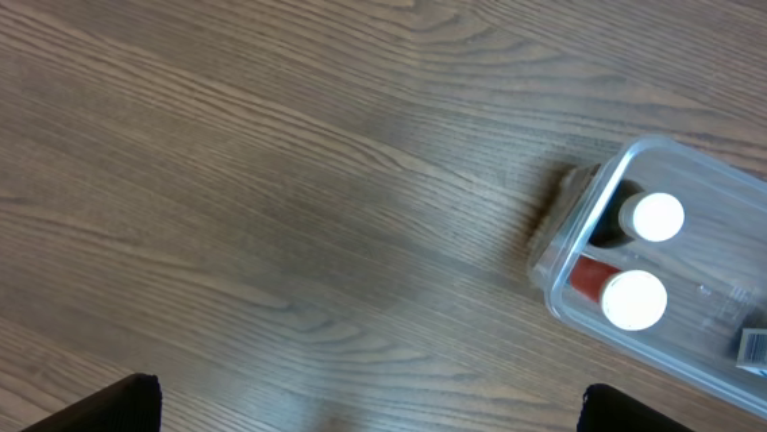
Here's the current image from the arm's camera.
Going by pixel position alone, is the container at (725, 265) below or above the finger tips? Above
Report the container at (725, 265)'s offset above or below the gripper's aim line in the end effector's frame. 10.9 centimetres down
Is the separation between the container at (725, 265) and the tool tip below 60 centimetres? Yes
